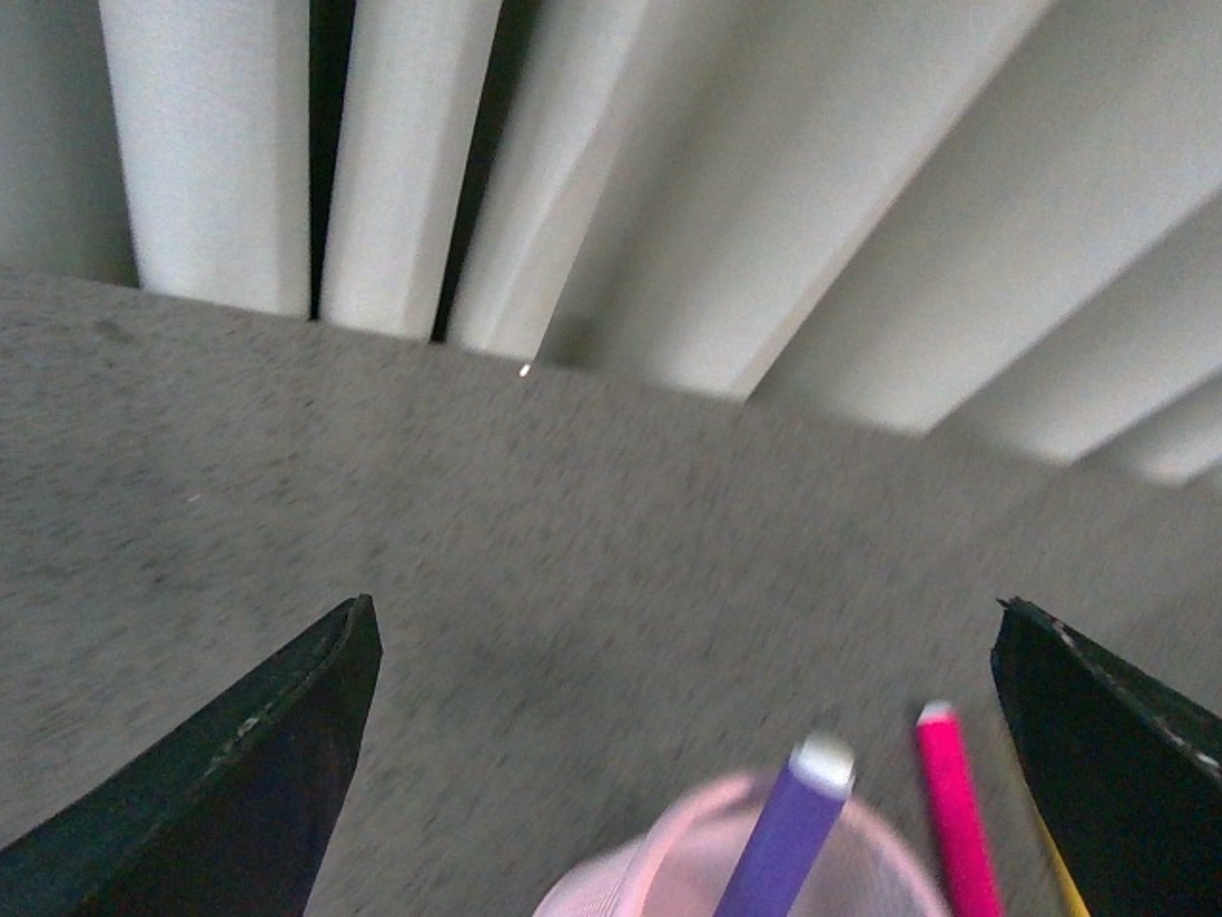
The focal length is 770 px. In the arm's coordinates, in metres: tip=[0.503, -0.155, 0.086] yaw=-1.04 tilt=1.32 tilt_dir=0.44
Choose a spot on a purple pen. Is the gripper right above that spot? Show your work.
Purple pen: at (812, 788)
Spot straight below the gripper: below the image
Gap right in the image ≈ 0.061 m
Gap up in the image ≈ 0.012 m
Image right, in the arm's axes = (cos(yaw), sin(yaw)) = (cos(-1.04), sin(-1.04)) = (0.506, -0.862)
Image up, in the arm's axes = (-sin(yaw), cos(yaw)) = (0.862, 0.506)
Move = gap right * image right + gap up * image up = 0.061 * (0.506, -0.862) + 0.012 * (0.862, 0.506) = (0.041, -0.047) m
New position = tip + move = (0.503, -0.155) + (0.041, -0.047) = (0.544, -0.202) m
Length of the move = sqrt(0.041^2 + (-0.047)^2) = 0.062 m
Lined up (within 0.02 m)? 0.062 >= 0.02, so no
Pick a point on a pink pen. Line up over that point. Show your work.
Pink pen: at (957, 854)
Spot straight below the gripper: below the image
Gap right in the image ≈ 0.206 m
Gap up in the image ≈ 0.048 m
Image right, in the arm's axes = (cos(yaw), sin(yaw)) = (cos(-1.04), sin(-1.04)) = (0.506, -0.862)
Image up, in the arm's axes = (-sin(yaw), cos(yaw)) = (0.862, 0.506)
Move = gap right * image right + gap up * image up = 0.206 * (0.506, -0.862) + 0.048 * (0.862, 0.506) = (0.146, -0.153) m
New position = tip + move = (0.503, -0.155) + (0.146, -0.153) = (0.649, -0.308) m
Length of the move = sqrt(0.146^2 + (-0.153)^2) = 0.211 m
Lined up already (within 0.02 m)? 0.211 >= 0.02, so no
